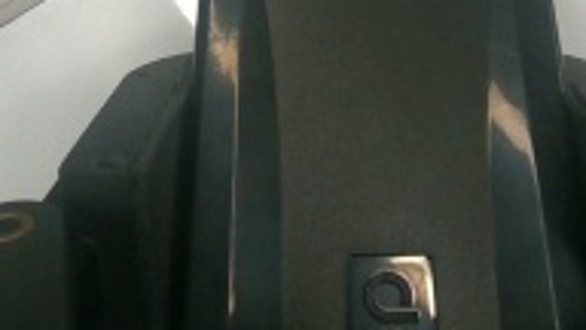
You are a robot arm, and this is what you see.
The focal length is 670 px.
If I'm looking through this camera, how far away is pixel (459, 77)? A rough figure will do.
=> Around 8 centimeters
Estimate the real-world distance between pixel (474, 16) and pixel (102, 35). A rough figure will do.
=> Around 8 centimeters
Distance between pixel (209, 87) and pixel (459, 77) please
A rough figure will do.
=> Around 3 centimeters
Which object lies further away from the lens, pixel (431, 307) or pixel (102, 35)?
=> Pixel (102, 35)
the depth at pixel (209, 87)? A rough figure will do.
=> Around 8 centimeters
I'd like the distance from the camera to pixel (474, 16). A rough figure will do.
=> Around 8 centimeters
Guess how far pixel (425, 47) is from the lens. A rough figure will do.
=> Around 8 centimeters
